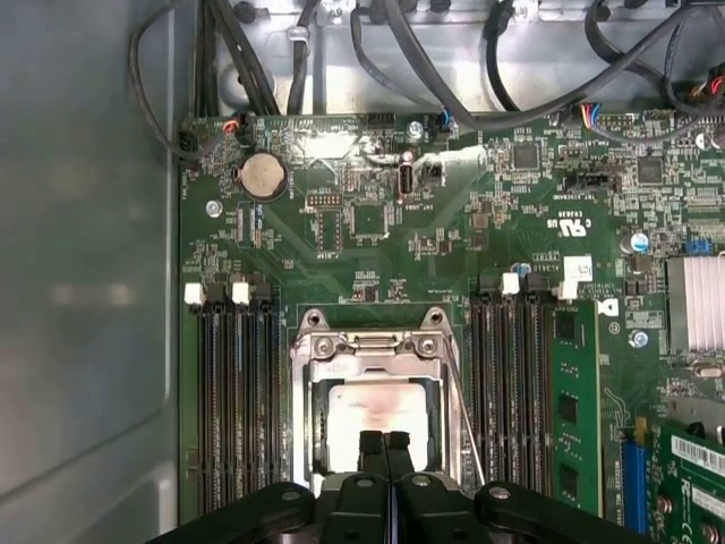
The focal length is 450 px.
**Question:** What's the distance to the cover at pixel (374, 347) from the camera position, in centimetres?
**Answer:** 20.0

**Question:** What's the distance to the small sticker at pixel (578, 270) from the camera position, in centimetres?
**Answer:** 20.6

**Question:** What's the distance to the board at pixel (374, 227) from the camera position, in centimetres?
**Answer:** 20.9

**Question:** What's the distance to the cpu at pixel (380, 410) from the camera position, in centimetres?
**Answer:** 19.6

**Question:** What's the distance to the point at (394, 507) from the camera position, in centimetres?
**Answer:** 11.5

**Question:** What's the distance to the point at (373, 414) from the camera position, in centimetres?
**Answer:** 19.6

